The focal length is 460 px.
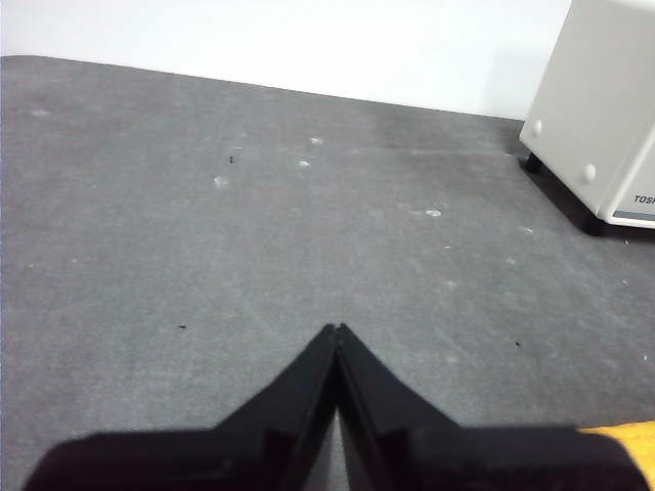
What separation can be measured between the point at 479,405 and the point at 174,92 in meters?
0.544

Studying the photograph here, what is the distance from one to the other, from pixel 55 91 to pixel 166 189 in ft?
0.888

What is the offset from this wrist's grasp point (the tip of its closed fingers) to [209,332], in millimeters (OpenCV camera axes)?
(-77, 23, 157)

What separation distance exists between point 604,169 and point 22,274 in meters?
0.478

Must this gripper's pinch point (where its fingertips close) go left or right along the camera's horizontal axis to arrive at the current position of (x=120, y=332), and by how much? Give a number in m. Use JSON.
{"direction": "left", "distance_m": 0.125}

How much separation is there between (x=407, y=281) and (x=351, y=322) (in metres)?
0.069

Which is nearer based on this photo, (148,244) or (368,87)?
(148,244)

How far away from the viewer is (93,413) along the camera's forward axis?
0.226 m

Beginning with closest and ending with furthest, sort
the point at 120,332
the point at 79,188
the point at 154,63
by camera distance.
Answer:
1. the point at 120,332
2. the point at 79,188
3. the point at 154,63

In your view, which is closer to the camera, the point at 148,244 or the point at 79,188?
the point at 148,244

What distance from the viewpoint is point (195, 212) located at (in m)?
0.387

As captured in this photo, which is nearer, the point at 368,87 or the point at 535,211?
the point at 535,211

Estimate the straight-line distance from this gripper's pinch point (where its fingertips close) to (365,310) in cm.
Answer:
19.7

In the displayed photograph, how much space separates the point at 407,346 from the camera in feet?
0.973

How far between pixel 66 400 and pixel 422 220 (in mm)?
314

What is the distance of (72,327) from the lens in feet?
0.876

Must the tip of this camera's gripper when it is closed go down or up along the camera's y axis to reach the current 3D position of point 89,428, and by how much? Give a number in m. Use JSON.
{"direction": "down", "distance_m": 0.056}

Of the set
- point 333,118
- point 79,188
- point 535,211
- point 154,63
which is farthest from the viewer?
point 154,63

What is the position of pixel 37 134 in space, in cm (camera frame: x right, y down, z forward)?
(-29.1, -10.9, 45.6)

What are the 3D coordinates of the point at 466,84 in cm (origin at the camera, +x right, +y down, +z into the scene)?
(20.8, -25.6, 73.9)

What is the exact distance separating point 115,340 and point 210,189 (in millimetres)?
189

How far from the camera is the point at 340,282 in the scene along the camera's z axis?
34.0 cm

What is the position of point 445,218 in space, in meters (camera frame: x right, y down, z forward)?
(0.107, -0.027, 0.448)

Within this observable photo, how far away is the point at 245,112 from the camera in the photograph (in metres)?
0.600

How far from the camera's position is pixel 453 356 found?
296mm

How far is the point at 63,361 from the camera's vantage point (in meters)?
0.248

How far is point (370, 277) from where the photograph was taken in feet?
1.151
